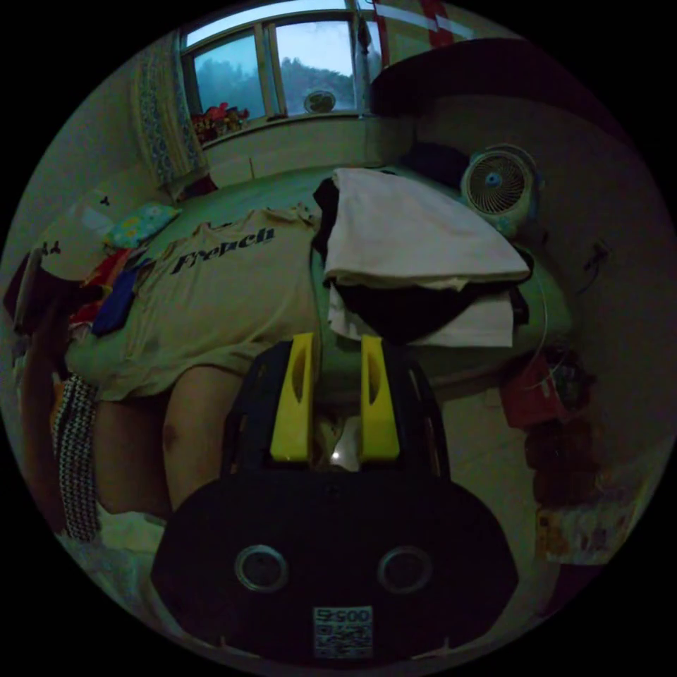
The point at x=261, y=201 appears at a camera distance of 103.1 cm.
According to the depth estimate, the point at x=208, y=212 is 110.3 cm from the camera.
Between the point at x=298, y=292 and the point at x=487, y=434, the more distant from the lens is the point at x=487, y=434.
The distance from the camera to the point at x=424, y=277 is 28.2 cm.
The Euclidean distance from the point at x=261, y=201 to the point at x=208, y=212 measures 48.0 cm.
